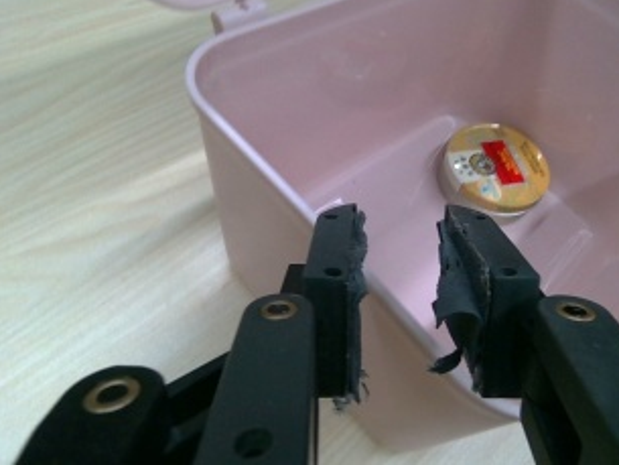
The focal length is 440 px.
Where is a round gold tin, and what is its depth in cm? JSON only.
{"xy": [496, 175], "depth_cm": 28.1}
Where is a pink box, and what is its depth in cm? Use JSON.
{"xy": [337, 88], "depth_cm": 22.5}
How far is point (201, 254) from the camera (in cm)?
24.5
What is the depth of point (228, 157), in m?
0.146
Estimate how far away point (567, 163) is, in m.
0.293
